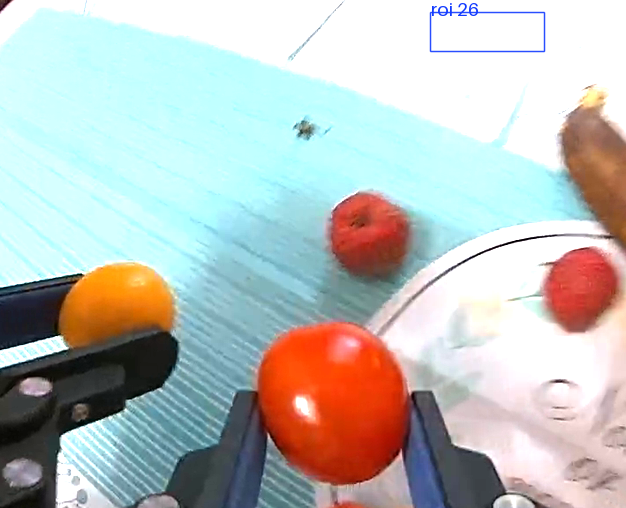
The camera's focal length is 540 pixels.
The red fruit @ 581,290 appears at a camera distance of 17.9 cm.
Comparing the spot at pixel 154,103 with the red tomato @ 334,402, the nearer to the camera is the red tomato @ 334,402.
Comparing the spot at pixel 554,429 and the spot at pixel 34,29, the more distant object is the spot at pixel 34,29.
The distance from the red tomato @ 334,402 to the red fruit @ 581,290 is 12.1 cm.
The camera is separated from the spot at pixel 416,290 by 21.8 cm.
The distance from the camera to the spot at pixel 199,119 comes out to 28.5 cm.
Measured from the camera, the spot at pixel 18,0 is 41.7 cm away.
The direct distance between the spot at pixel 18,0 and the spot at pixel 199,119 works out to 30.7 cm.
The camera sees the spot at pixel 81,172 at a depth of 28.7 cm.
